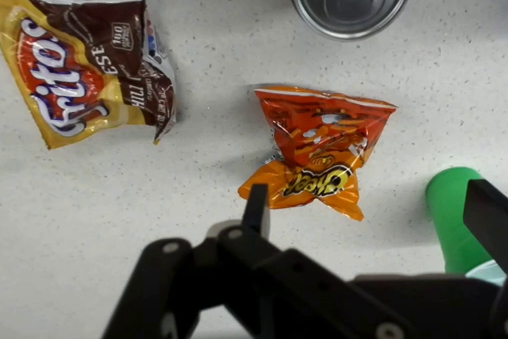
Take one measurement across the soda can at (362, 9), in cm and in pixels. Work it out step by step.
Actual size ≈ 4.9 cm
Opposite edges: (295, 9), (402, 9)
Size in the image = 402 - 295 = 107 px
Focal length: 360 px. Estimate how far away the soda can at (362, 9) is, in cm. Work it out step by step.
Distance from the camera = focal length × actual size / size in the image = 360 × 4.9 / 107 = 16.5 cm
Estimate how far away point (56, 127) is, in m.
0.27
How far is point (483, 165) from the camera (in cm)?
36.4
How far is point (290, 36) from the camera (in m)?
0.28
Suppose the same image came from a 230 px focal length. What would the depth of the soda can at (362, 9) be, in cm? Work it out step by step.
Distance from the camera = focal length × actual size / size in the image = 230 × 4.9 / 107 = 10.5 cm
